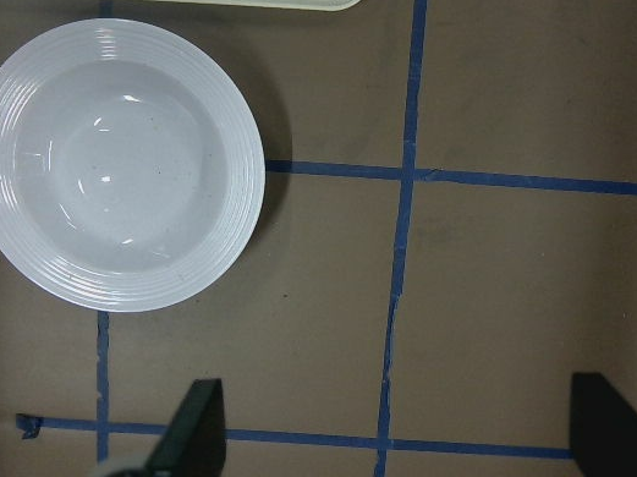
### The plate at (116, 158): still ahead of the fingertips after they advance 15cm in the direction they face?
yep

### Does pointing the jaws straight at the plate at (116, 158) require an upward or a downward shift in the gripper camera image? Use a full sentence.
To aim directly at the plate at (116, 158), the end effector must shift, in its own camera frame, up.

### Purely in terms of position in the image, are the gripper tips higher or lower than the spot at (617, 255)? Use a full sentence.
The gripper tips are lower in the image.

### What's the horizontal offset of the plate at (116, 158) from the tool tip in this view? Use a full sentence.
Lining my fingers up with the plate at (116, 158) takes a sideways move of 20.0cm left.

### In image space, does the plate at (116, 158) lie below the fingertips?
Nope.

